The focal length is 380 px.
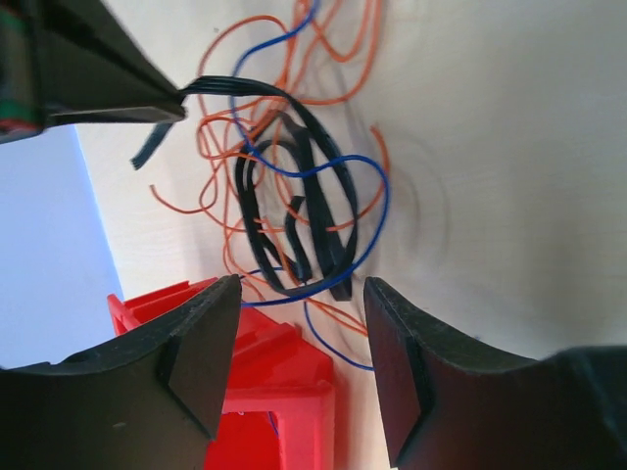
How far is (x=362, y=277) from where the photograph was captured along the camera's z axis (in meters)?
0.190

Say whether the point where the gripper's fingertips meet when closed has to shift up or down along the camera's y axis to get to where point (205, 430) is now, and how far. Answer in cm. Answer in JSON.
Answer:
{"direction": "down", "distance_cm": 3.8}

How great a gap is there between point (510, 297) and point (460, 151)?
0.055 m

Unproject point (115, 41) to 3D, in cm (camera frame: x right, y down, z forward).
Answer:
(-7.0, -6.9, 13.2)

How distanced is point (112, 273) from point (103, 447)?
587 mm

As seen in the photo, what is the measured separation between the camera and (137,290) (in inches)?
20.31

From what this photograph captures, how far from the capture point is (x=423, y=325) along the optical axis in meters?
0.092

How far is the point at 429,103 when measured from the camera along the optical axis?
14.1 cm

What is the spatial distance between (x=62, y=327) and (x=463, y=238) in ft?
1.921

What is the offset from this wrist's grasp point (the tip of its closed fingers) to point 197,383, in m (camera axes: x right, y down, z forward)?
(-0.026, 0.022, -0.047)

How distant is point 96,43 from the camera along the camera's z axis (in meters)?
0.126

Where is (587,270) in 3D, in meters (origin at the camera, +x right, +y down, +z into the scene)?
(0.083, 0.009, 0.116)

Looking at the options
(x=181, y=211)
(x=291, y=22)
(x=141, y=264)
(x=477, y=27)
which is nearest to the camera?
(x=477, y=27)

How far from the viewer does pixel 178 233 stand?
35.5 centimetres

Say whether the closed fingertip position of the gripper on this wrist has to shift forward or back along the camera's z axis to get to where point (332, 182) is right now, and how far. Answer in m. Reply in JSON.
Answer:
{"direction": "forward", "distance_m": 0.039}

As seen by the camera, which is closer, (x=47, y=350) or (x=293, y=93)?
(x=293, y=93)

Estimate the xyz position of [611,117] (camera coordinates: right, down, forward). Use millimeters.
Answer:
(80, -33, 103)

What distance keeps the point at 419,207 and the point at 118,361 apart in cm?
12.1

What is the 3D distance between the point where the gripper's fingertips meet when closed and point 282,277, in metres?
0.093

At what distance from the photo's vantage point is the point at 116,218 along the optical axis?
507 millimetres

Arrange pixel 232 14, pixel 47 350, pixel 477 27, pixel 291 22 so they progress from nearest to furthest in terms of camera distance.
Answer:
pixel 477 27, pixel 291 22, pixel 232 14, pixel 47 350

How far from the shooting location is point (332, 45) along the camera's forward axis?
167 millimetres

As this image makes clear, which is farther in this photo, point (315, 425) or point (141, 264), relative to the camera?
point (141, 264)

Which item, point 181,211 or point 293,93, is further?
point 181,211

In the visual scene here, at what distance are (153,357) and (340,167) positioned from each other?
4.68 inches

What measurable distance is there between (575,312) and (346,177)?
10.0cm

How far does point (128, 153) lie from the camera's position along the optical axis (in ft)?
1.328
